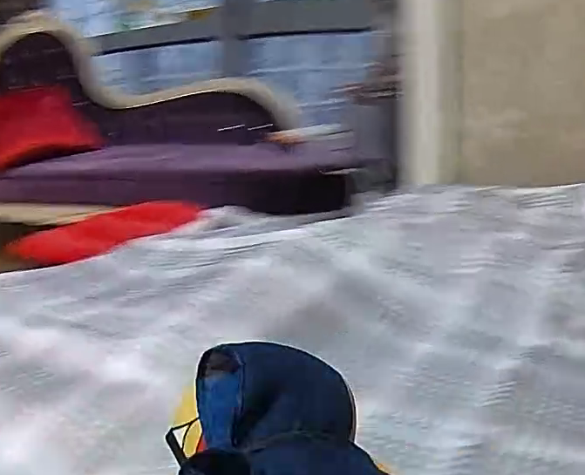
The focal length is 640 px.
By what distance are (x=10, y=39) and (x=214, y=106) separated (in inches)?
36.66

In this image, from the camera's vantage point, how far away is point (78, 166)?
1802 millimetres

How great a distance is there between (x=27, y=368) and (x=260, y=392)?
1.427 feet

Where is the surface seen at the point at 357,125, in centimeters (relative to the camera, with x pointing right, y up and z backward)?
(14.0, 24.7, -141.8)

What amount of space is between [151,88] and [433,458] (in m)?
2.10

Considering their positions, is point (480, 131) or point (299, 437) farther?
point (480, 131)

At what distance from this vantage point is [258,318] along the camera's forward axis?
548 mm

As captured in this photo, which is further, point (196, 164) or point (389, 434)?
point (196, 164)

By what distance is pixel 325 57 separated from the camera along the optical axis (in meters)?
2.07

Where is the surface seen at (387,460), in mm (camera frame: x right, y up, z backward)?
(61, -140, -392)

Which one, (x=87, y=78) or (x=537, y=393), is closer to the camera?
(x=537, y=393)

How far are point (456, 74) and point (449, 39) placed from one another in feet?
0.18

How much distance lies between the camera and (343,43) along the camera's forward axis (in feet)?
6.66

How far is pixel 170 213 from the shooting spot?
1.32m

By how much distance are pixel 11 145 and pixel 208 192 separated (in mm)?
876

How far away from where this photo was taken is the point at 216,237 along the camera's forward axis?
76.9 centimetres

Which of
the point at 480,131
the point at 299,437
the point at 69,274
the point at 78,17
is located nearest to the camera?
the point at 299,437

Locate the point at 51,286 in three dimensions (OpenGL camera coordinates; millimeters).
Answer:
(-269, -49, -692)

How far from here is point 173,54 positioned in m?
2.33

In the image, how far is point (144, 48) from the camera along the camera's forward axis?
7.876 feet

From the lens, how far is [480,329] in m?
0.58

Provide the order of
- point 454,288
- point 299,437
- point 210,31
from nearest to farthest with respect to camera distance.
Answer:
point 299,437 < point 454,288 < point 210,31

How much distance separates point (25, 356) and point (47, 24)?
2.15m
